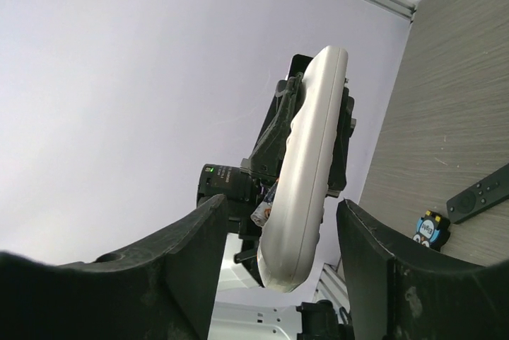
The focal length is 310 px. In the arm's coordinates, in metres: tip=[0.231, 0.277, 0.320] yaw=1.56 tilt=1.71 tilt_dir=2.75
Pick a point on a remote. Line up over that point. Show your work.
Remote: pixel (305, 163)
Where the gripper would land: right of the image
Gap right in the image ≈ 0.029 m, after correcting for the viewing angle (in raw pixels, the point is left of the landing spot)
Gap up in the image ≈ -0.008 m
Image right, in the arm's axes = (cos(yaw), sin(yaw)) = (cos(1.56), sin(1.56)) = (0.011, 1.000)
Image up, in the arm's axes = (-sin(yaw), cos(yaw)) = (-1.000, 0.011)
Move = gap right × image right + gap up × image up = 0.029 × (0.011, 1.000) + (-0.008) × (-1.000, 0.011) = (0.008, 0.029) m
Target = tip + move = (0.231, 0.277) + (0.008, 0.029) = (0.239, 0.306) m
Length of the move = √(0.008² + 0.029²) = 0.030 m
Lined up already (within 0.02 m)? 0.030 ≥ 0.02, so no
